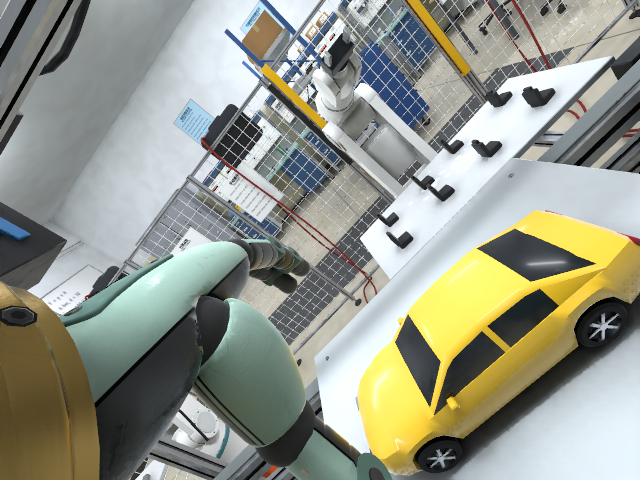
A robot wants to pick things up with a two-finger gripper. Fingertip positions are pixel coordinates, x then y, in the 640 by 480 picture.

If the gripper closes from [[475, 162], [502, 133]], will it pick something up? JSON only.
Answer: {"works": true}

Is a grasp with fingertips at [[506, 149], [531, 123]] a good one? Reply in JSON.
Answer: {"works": false, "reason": "misses"}

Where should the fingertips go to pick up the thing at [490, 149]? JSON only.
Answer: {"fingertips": [[469, 161], [508, 135]]}

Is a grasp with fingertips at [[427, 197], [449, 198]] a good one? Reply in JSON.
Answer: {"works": true}

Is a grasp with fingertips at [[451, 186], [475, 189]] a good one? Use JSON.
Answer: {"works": false, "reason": "misses"}

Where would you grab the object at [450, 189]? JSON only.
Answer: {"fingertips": [[429, 206], [457, 178]]}

